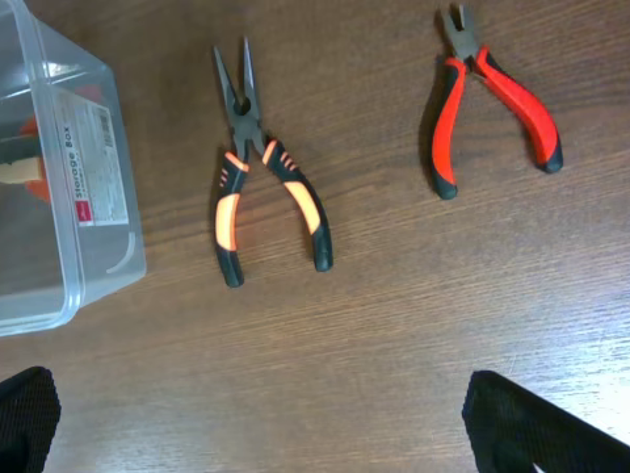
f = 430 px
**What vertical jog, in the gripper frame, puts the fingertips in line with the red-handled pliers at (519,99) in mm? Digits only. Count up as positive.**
+42

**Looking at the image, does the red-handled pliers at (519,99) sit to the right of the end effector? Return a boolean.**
True

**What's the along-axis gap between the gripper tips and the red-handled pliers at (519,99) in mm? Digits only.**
181

